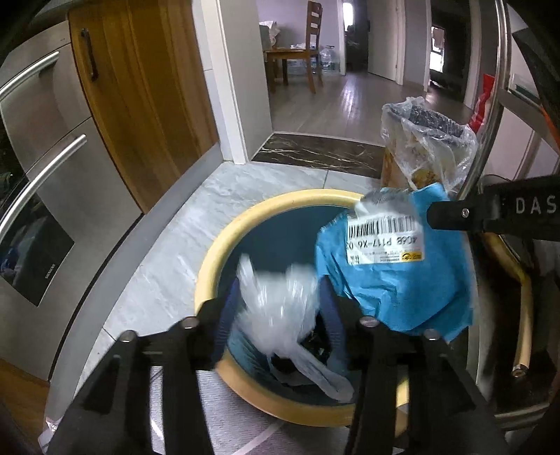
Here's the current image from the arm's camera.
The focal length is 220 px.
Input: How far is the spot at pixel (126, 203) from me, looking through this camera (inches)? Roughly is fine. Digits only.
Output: 18
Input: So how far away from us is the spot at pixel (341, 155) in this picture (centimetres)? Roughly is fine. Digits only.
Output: 82
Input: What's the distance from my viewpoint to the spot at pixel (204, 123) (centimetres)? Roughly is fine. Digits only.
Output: 68
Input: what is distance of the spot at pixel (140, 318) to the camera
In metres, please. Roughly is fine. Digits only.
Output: 0.43
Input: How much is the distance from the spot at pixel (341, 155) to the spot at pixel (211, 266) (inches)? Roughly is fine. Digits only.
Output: 31
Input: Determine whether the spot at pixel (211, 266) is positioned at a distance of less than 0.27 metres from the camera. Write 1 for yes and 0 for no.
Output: 1
